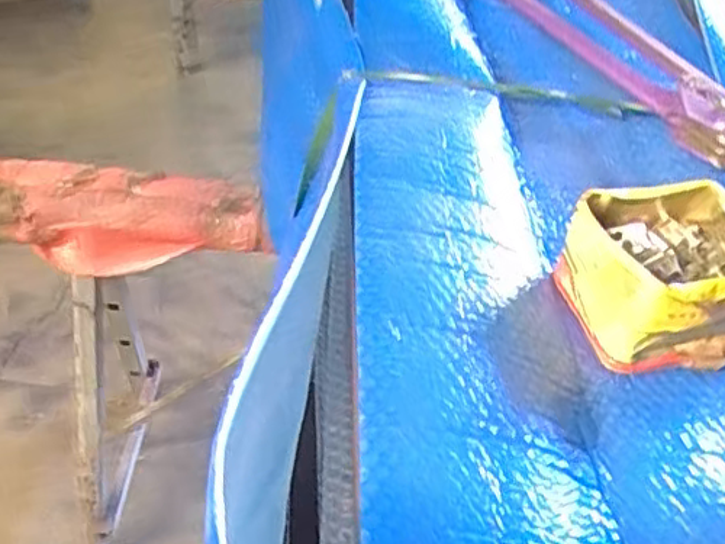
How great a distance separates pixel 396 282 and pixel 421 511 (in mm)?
166

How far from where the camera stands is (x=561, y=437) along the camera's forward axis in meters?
0.498

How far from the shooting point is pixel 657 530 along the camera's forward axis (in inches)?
18.78

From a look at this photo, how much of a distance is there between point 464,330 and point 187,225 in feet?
2.007

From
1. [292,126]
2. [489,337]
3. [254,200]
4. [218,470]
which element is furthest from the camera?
[254,200]

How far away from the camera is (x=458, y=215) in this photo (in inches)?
24.52

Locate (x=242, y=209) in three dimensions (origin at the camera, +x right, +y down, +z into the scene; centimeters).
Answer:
(-16.1, -8.4, 109.5)

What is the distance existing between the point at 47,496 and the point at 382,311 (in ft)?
3.509

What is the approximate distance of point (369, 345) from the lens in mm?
501

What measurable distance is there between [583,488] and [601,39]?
617 millimetres

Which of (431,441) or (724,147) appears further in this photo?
(724,147)

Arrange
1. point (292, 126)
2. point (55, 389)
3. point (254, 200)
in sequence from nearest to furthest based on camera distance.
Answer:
point (292, 126) → point (254, 200) → point (55, 389)

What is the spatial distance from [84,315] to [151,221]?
18.9 cm

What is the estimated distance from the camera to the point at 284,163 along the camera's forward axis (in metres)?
1.001

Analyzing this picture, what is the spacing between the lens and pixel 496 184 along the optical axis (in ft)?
2.256

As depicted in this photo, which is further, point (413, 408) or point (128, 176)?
point (128, 176)

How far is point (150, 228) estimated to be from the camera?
3.424ft

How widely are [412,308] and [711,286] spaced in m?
0.193

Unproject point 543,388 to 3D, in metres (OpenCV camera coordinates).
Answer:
(0.113, 0.073, 0.521)

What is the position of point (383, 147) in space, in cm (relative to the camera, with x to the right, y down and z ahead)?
(1.6, -10.0, 66.2)

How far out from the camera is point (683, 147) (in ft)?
2.584

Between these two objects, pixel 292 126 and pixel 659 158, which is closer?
pixel 659 158

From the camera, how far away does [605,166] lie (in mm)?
781
